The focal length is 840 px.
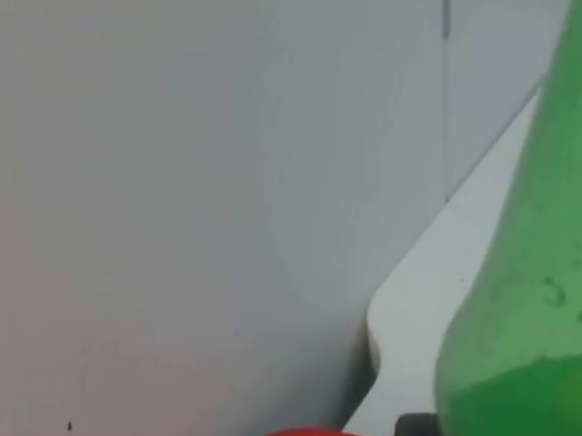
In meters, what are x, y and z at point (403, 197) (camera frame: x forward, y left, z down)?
(0.428, -0.057, -0.010)

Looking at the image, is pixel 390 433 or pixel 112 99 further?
pixel 390 433

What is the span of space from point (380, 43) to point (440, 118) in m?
0.09

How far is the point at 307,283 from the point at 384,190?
78 mm

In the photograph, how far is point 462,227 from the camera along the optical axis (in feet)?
1.51

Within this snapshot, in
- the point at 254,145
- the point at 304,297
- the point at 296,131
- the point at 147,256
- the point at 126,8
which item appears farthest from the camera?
the point at 304,297

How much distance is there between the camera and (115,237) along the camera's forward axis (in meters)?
0.24

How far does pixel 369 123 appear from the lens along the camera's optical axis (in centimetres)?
37.9

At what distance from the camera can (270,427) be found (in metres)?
0.34

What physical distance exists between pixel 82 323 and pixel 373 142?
18.9 cm

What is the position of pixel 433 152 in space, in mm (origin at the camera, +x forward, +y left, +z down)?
(454, -77, -36)

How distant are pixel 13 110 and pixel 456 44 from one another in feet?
1.01

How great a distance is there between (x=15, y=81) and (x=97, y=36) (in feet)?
0.10

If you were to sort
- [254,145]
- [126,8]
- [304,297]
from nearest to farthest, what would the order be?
1. [126,8]
2. [254,145]
3. [304,297]

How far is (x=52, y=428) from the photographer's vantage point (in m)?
0.23

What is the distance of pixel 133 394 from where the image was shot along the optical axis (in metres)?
0.26

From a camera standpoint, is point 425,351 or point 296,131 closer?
point 296,131

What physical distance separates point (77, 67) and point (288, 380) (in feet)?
0.58

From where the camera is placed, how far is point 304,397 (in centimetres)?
36.6

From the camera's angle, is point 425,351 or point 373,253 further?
point 373,253

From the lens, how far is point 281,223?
1.066 ft

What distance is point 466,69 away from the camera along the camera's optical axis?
0.48m

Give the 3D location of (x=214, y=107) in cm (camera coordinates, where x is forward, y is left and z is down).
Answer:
(27.5, 2.5, -3.6)
